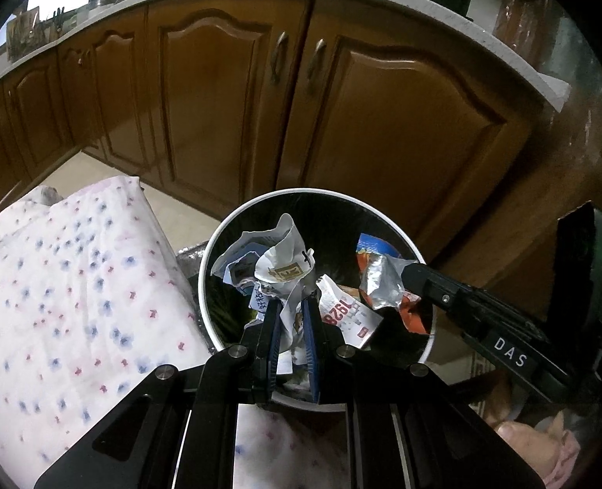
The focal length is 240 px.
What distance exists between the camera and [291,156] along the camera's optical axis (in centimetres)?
52.0

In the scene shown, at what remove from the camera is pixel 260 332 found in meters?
0.091

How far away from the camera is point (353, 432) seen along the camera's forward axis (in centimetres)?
4.8

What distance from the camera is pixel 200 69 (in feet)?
1.359

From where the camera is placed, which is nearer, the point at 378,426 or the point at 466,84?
the point at 378,426

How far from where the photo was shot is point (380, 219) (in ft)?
0.790

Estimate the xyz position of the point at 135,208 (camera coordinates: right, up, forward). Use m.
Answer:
(-0.181, 0.040, 0.218)

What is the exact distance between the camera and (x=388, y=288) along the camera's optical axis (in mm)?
163

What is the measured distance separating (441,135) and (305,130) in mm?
273

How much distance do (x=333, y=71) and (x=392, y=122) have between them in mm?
142

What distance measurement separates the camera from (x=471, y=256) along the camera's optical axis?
0.505 m

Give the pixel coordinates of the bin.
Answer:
[223, 231]

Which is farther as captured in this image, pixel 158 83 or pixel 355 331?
pixel 158 83

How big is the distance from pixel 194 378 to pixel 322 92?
18.40 inches

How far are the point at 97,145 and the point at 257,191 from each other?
95.4 cm

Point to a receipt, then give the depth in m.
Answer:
(346,312), 0.234 m

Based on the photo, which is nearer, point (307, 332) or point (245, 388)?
point (245, 388)

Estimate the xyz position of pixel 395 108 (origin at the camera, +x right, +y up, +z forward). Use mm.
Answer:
(171, 243, 359)

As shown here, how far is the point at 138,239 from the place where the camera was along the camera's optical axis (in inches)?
7.52
